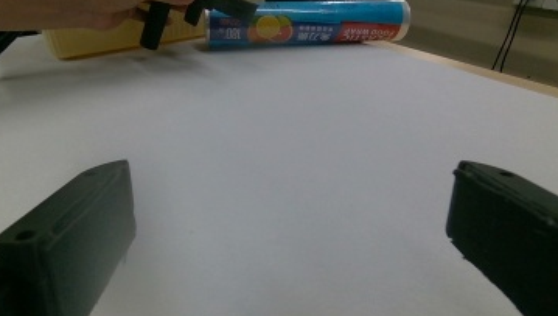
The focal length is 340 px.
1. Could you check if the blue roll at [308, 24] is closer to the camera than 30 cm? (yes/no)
No.
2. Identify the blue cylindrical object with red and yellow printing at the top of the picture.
A roll of plastic food wrap
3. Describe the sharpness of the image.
Slightly soft and blurry
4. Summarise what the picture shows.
Two black gripper jaws frame a mostly empty white tabletop, with a blue printed roll, a yellow object and part of a hand near the far edge.
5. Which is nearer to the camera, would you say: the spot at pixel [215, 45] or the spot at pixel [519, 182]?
spot at pixel [519, 182]
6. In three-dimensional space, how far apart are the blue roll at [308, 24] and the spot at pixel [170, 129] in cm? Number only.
28.6
